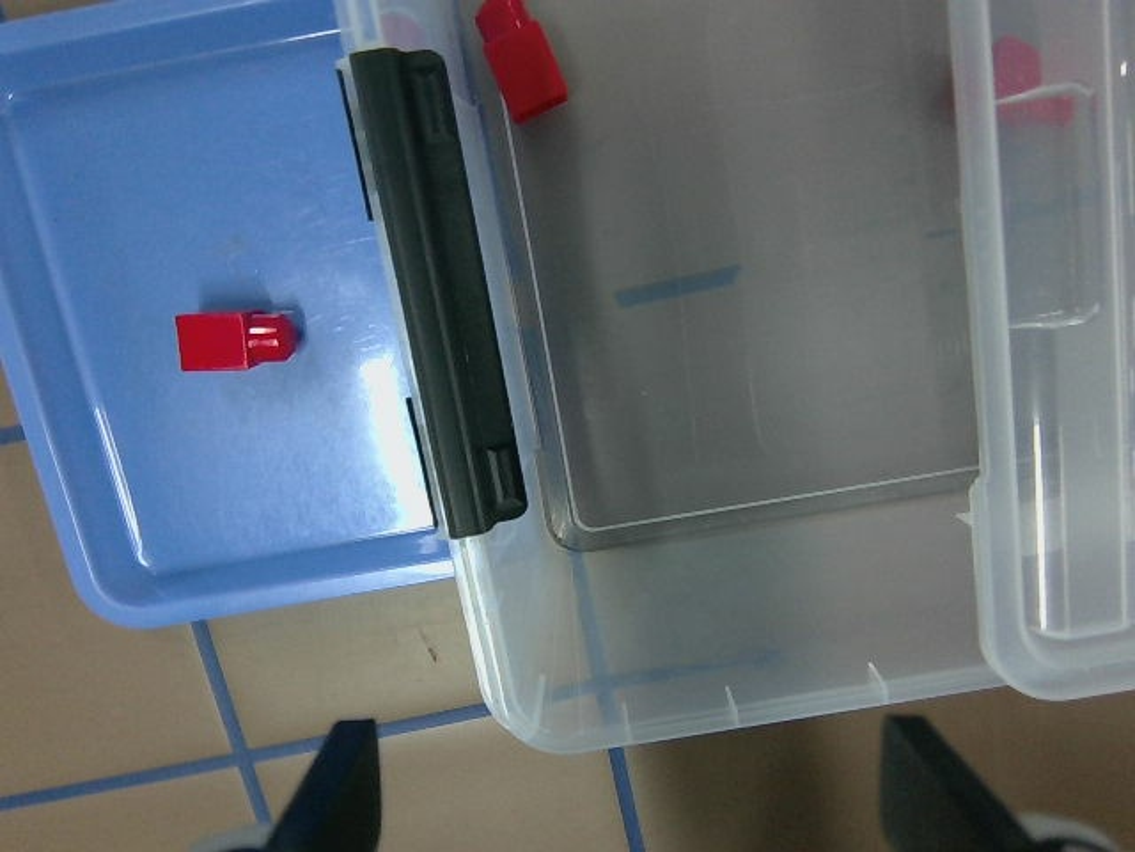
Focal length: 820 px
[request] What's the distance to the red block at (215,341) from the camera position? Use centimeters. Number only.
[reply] 44.4
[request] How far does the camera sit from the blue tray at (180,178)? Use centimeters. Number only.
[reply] 45.6
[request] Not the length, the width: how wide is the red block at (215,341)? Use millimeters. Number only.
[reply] 31
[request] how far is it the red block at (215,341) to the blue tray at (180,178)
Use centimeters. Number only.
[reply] 9.6
